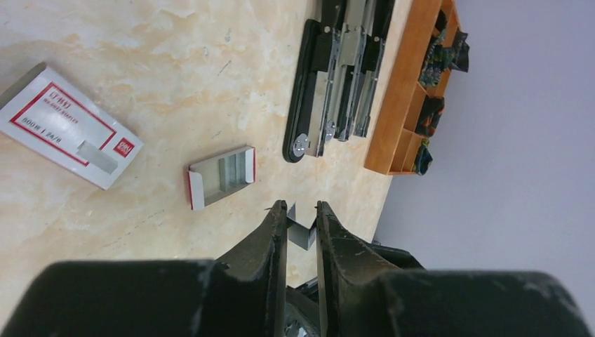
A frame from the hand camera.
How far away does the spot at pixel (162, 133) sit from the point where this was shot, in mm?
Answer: roughly 223 mm
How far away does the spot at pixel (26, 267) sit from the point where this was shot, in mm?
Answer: roughly 178 mm
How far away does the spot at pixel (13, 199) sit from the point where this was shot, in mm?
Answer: roughly 164 mm
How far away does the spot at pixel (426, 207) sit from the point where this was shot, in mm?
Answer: roughly 785 mm
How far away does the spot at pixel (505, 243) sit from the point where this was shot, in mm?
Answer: roughly 694 mm
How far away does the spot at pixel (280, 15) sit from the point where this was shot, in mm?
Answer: roughly 283 mm
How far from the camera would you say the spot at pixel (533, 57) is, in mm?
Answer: roughly 674 mm
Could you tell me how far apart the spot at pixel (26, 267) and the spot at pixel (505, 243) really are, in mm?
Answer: roughly 825 mm
